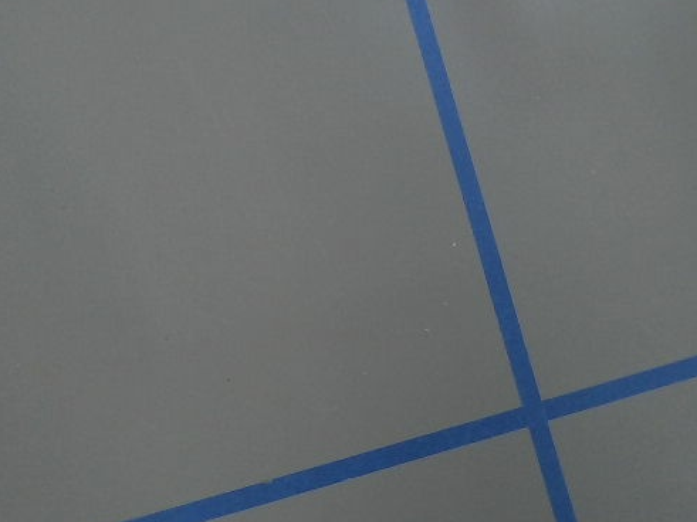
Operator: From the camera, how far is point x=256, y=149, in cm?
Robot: 33.2cm.
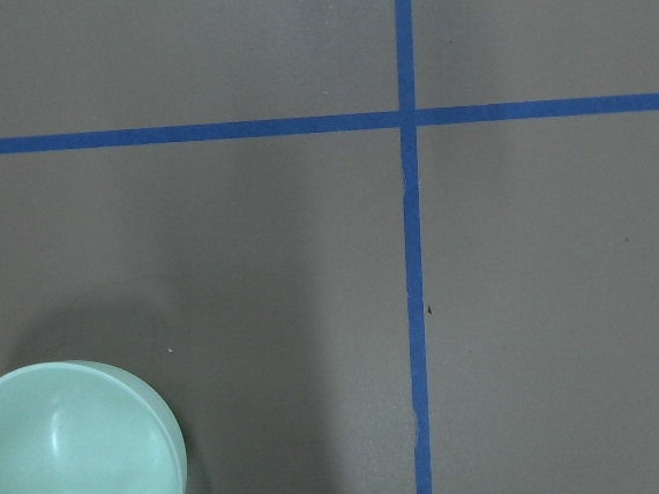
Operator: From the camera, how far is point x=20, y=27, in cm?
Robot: 34.0cm.
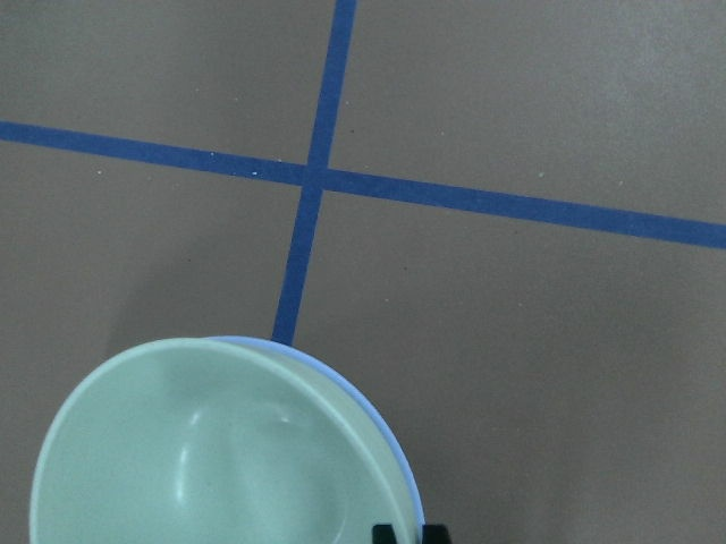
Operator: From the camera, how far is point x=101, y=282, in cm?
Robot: 25.2cm.
